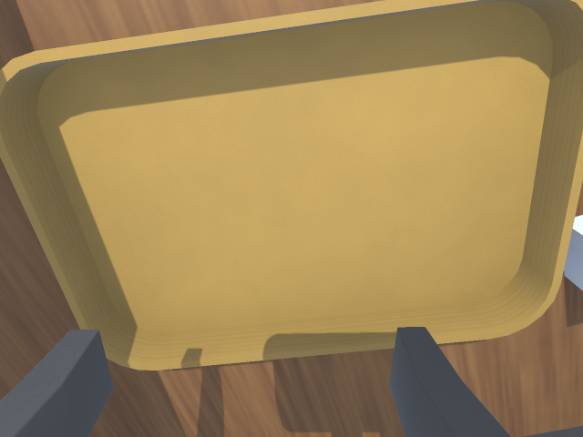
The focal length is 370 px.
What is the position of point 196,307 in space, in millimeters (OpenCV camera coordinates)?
(-49, 46, 190)

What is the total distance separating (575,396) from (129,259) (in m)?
0.265

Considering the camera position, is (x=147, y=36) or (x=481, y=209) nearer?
(x=147, y=36)

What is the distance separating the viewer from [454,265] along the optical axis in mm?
179

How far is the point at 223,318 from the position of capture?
193 mm

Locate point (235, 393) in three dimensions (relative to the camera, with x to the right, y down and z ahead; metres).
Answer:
(-0.033, 0.104, 0.220)

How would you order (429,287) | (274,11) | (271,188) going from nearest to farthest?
(274,11) → (271,188) → (429,287)

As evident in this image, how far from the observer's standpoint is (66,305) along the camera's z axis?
0.634 ft

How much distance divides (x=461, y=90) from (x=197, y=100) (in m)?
0.104

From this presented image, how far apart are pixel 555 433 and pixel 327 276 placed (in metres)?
0.550

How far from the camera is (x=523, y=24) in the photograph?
0.446 ft

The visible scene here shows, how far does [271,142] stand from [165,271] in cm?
8.3

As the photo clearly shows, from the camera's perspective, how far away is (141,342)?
0.188m

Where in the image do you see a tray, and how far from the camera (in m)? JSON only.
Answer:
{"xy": [305, 177], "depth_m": 0.161}

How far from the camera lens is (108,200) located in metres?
0.165

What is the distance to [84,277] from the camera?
0.554 ft

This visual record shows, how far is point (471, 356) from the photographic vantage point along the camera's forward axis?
8.17 inches

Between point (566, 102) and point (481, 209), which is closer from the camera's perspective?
point (566, 102)
